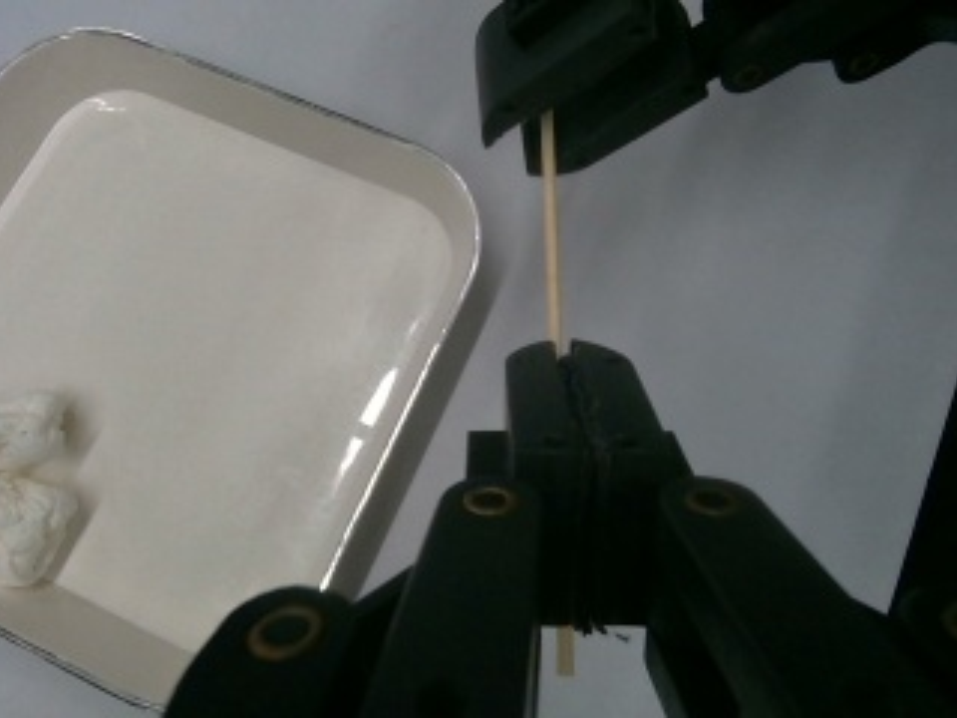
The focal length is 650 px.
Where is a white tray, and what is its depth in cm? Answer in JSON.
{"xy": [171, 249], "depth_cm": 18.8}
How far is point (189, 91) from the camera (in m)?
0.19
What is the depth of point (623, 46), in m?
0.12
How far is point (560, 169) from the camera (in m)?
0.14
